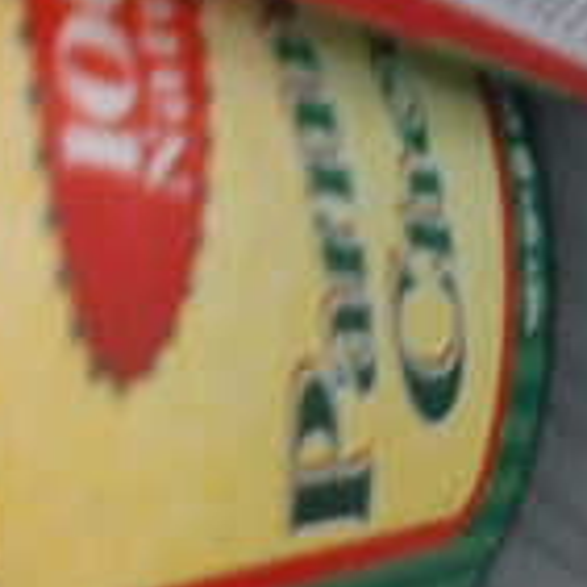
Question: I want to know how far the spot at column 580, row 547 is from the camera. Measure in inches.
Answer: 4.5 in or so.

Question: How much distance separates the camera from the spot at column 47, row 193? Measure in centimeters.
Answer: About 6.4 cm from the camera.

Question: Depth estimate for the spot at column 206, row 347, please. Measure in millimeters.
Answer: Maybe 75 mm.

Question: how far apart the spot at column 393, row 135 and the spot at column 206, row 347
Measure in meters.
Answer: About 0.027 m.

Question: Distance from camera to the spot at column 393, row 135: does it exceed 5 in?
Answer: No

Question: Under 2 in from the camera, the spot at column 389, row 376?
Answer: No

